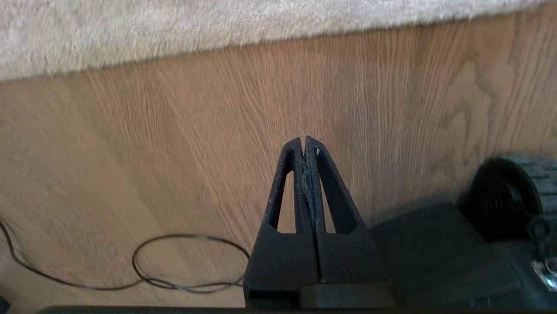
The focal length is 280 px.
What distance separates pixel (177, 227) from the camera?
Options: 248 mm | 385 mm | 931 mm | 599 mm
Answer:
599 mm
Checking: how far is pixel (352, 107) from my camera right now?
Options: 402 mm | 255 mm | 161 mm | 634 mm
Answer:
402 mm
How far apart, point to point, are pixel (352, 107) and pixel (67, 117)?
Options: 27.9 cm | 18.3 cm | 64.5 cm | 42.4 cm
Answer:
42.4 cm
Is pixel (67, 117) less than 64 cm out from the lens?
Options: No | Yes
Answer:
Yes
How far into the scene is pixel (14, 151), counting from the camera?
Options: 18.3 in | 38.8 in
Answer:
18.3 in
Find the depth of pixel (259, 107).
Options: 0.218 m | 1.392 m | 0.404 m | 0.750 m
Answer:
0.404 m
